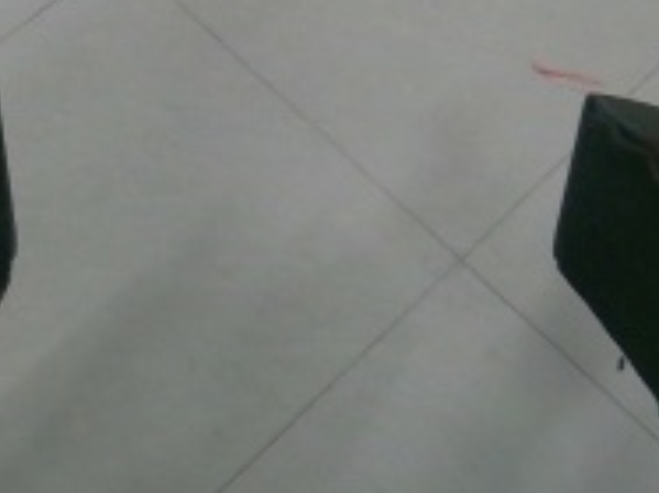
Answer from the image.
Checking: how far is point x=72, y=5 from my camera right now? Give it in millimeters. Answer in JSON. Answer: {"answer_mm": 148}
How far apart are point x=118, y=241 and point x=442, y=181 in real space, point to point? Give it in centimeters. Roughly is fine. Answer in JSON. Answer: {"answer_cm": 6}
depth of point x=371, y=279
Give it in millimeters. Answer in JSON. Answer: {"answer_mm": 133}
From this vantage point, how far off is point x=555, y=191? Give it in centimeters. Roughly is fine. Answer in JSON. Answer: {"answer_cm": 14}
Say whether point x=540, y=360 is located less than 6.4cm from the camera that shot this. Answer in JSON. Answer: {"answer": false}
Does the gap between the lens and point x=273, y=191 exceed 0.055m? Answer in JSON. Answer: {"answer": true}
